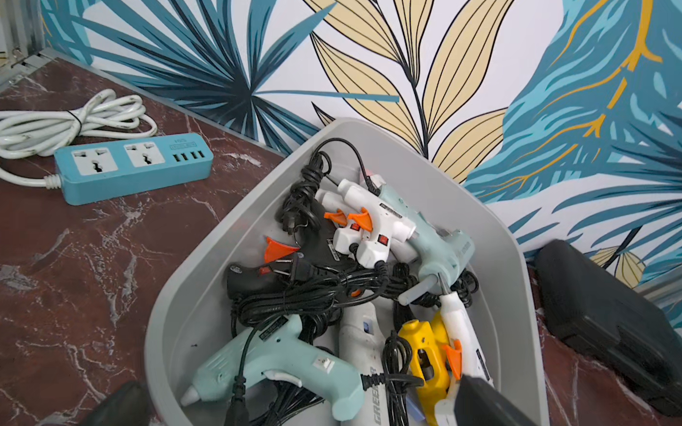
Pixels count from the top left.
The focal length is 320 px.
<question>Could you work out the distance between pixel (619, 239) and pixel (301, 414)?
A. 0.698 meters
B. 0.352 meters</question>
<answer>A. 0.698 meters</answer>
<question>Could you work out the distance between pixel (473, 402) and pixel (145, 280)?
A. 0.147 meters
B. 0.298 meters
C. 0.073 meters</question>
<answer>B. 0.298 meters</answer>
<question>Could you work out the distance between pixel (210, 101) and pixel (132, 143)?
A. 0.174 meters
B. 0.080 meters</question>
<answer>A. 0.174 meters</answer>
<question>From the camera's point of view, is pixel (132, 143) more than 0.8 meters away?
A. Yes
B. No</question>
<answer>B. No</answer>
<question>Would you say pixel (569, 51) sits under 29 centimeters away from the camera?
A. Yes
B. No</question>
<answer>B. No</answer>
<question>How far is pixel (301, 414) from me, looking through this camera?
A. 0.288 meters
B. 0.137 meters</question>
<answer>A. 0.288 meters</answer>
